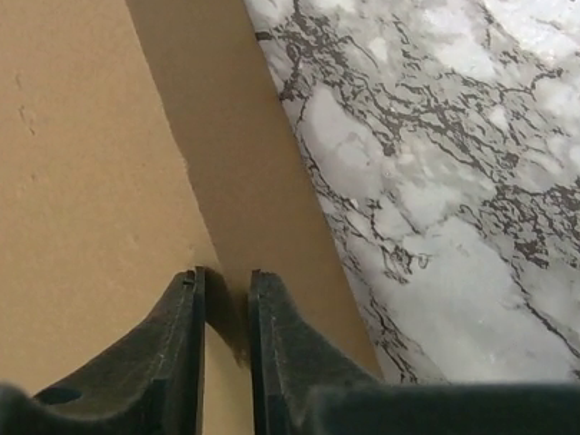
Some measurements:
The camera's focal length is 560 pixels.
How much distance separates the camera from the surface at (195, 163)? Somewhere near 0.149 meters.
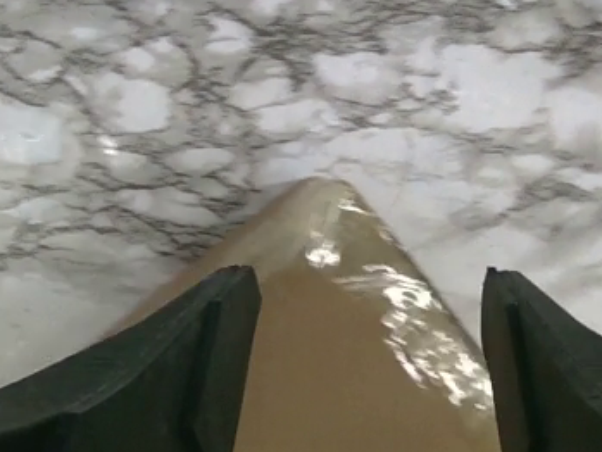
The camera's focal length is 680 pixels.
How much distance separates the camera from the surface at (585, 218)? Somewhere near 0.323 meters.
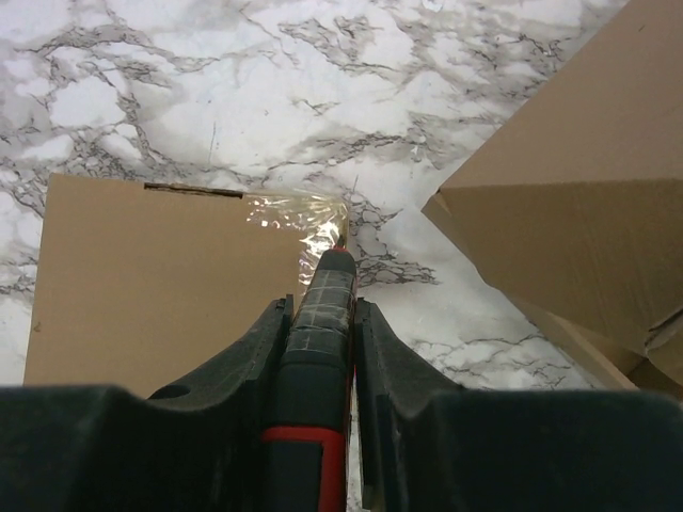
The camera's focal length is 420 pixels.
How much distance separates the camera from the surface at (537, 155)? Somewhere near 0.163 meters.
